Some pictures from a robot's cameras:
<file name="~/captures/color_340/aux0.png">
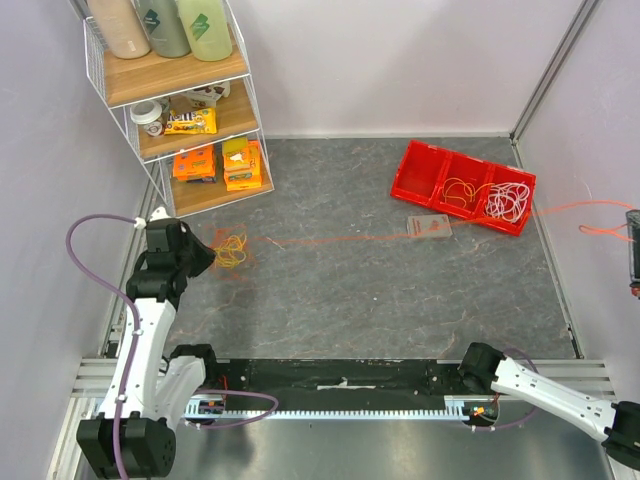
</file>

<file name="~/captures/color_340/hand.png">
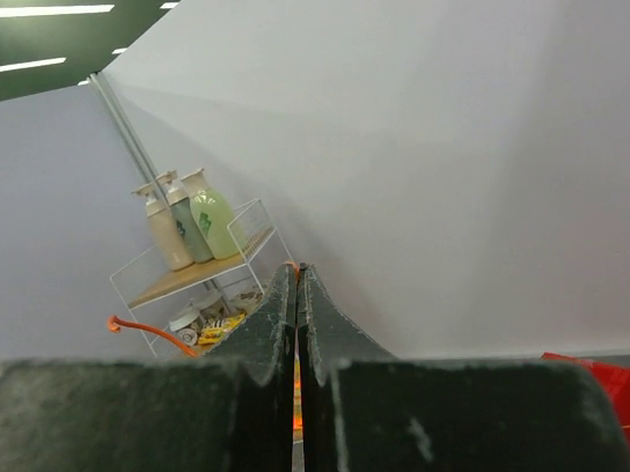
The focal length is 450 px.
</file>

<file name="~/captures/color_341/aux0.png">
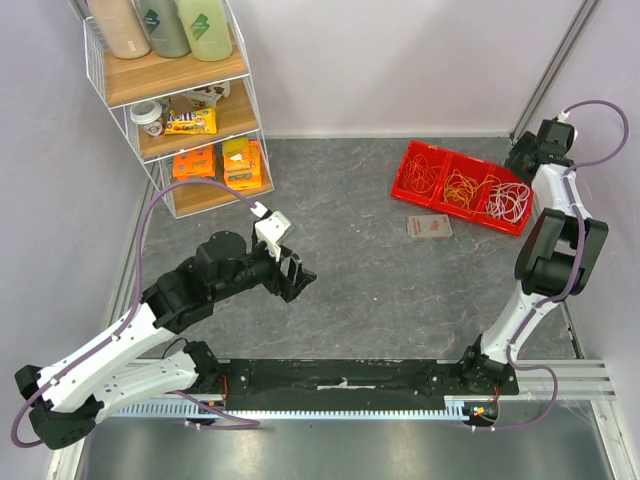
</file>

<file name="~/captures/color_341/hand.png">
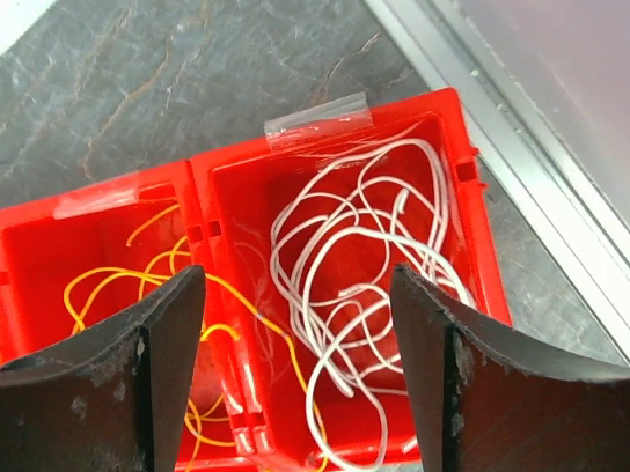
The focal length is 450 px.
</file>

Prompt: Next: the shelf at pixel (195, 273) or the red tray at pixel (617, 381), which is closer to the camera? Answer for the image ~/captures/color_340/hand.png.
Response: For the shelf at pixel (195, 273) versus the red tray at pixel (617, 381), closer to the camera is the red tray.

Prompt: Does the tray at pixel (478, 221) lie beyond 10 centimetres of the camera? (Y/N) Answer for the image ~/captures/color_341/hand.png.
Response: Y

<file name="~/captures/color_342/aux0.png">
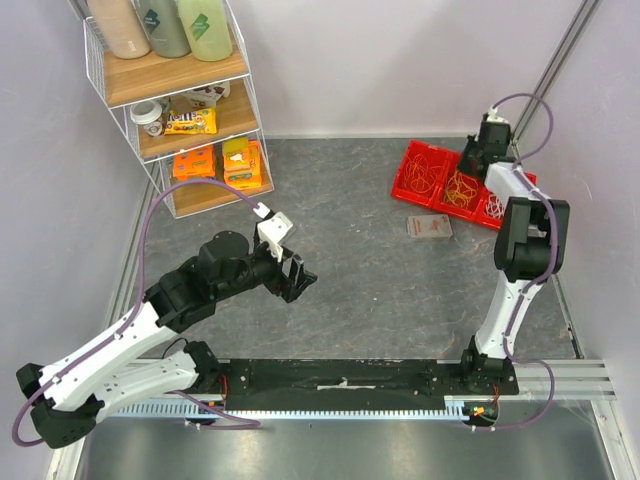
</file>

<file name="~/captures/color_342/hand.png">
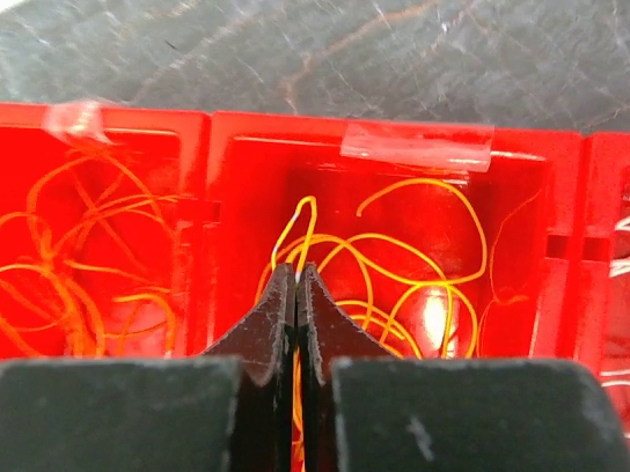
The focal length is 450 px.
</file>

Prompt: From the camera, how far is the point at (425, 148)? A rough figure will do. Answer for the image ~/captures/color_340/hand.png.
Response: The point at (425, 148) lies at roughly 83 centimetres from the camera.

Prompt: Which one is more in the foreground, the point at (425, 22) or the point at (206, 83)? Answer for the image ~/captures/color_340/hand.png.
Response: Between the point at (425, 22) and the point at (206, 83), the one more in the foreground is the point at (425, 22).

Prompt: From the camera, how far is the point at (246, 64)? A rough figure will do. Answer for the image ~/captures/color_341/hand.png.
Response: From the lens, the point at (246, 64) is about 28 centimetres away.

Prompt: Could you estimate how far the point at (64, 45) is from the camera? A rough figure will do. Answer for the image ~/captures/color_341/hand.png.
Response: The point at (64, 45) appears at a camera distance of 30 centimetres.

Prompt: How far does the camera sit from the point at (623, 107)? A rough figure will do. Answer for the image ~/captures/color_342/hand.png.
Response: The distance from the camera to the point at (623, 107) is 20 centimetres.

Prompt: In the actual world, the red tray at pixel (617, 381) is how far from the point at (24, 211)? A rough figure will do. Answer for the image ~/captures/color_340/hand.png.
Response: The point at (24, 211) lies at a distance from the red tray at pixel (617, 381) of about 111 centimetres.

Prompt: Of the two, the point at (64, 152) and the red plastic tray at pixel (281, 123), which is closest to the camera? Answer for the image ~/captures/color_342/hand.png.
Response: Weighing the point at (64, 152) against the red plastic tray at pixel (281, 123) for camera distance, the nearer is the red plastic tray at pixel (281, 123).

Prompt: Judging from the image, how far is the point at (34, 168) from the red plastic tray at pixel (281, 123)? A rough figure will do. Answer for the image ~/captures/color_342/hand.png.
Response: Going straight from the point at (34, 168) to the red plastic tray at pixel (281, 123) covers 13 centimetres.

